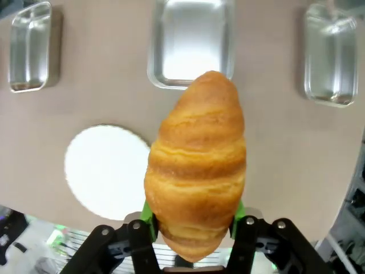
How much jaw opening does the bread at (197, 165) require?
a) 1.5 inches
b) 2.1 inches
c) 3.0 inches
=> b)
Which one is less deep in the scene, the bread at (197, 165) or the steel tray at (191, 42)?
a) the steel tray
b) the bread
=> b)
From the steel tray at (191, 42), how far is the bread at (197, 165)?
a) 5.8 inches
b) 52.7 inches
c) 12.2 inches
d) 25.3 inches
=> c)
